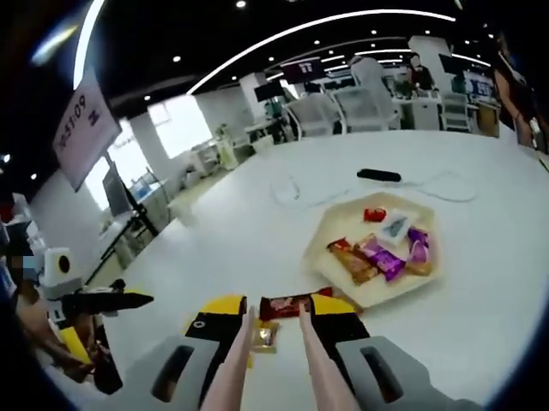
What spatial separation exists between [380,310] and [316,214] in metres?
0.231

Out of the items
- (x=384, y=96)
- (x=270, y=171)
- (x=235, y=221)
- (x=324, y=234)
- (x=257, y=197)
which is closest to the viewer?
(x=324, y=234)

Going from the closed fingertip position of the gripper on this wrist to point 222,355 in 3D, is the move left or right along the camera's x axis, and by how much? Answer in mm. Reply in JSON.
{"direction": "left", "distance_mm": 30}

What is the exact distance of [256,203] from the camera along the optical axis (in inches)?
19.54

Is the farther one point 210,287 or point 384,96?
point 384,96

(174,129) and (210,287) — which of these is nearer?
(210,287)

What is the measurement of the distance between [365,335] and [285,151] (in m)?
0.871

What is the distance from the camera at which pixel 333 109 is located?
167.9 cm

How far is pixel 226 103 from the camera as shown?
491.0 centimetres

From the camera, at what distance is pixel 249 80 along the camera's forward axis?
461.2cm

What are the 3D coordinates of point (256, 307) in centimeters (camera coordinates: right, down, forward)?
(-2.9, 13.5, 23.1)

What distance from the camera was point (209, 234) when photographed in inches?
17.64

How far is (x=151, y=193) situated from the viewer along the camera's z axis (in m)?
1.719

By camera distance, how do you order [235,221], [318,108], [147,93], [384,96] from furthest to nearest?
[147,93], [318,108], [384,96], [235,221]

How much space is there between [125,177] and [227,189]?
13.702 ft

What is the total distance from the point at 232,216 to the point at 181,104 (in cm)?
531.6

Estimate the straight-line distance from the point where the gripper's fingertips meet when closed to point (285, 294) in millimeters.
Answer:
124

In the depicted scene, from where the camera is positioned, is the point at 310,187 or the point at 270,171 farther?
the point at 270,171

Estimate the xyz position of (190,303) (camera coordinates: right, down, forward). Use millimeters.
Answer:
(-155, 164, 269)

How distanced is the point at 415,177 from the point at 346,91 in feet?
4.360

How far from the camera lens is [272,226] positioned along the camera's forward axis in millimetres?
382

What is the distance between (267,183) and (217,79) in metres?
5.675

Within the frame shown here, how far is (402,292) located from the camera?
0.150 metres

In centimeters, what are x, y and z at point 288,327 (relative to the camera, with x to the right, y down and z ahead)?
(1.4, 14.3, 19.2)

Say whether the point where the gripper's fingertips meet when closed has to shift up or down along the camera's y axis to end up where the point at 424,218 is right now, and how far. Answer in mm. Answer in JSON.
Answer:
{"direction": "up", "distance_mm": 45}

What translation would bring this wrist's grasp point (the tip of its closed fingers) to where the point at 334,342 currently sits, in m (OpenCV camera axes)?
(0.013, -0.001, -0.069)

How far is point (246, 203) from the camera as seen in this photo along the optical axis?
0.518 m
